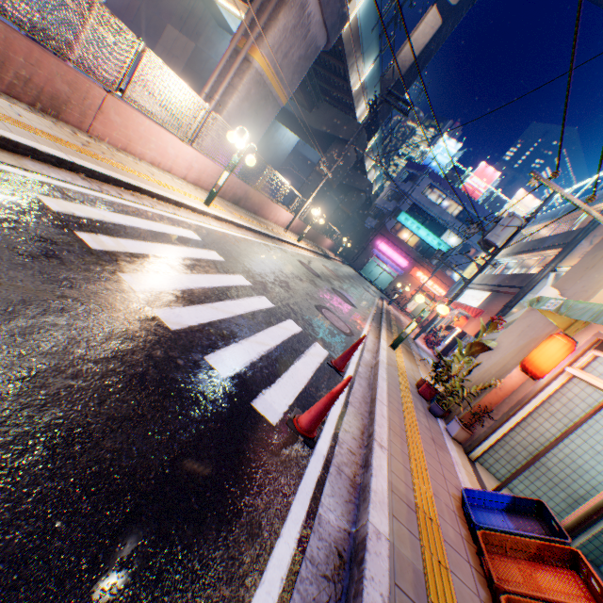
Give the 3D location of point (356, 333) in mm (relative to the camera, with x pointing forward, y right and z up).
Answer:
(9523, 1741, -997)

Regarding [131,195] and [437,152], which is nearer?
[131,195]

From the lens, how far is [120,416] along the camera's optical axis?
212 centimetres

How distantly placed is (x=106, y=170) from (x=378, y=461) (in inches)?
261

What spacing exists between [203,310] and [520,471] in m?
5.43

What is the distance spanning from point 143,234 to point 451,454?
6.55 meters

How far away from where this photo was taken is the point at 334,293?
13016 millimetres

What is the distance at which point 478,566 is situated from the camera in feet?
10.2

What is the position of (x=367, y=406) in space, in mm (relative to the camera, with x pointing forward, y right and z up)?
(5195, 1145, -1810)

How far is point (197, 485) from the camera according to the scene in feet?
6.85

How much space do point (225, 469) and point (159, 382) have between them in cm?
93

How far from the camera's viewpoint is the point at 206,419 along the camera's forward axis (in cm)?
262

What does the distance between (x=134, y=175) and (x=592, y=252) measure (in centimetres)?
1039

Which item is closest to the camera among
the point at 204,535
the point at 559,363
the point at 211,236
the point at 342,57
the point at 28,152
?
the point at 204,535

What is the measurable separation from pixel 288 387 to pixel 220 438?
60.0 inches

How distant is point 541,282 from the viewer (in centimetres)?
1421

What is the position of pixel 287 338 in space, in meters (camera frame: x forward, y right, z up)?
(5.36, -0.24, -0.66)

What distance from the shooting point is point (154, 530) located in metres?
1.71

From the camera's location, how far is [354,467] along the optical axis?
11.4ft

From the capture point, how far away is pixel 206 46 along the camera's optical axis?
21.7m

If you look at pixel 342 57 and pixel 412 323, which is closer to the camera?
pixel 412 323

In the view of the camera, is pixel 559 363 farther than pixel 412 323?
No

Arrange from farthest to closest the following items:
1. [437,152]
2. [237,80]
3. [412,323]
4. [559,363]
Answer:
1. [437,152]
2. [237,80]
3. [412,323]
4. [559,363]
